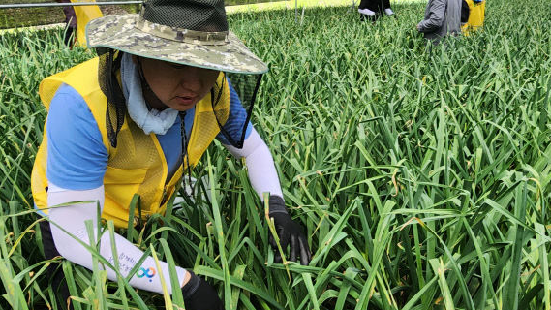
Estimate the distance between the camera and point (197, 226).
a. 93 centimeters
b. 130 centimeters
c. 66 centimeters
b
Depth to the white arm sleeve at (78, 237), please.
a. 214 centimeters
b. 50 centimeters
c. 104 centimeters
c
What's the distance from my viewpoint to the yellow safety vest at (131, 148)?
a. 223 centimeters
b. 114 centimeters
c. 853 centimeters
d. 436 centimeters
b
the depth at the camouflage bucket hat?
a. 529 centimeters
b. 176 centimeters
c. 101 centimeters
d. 305 centimeters
c
I'd like the distance from the camera to the black glove at (288, 233).
a. 119 centimeters
b. 555 centimeters
c. 55 centimeters
d. 257 centimeters
a
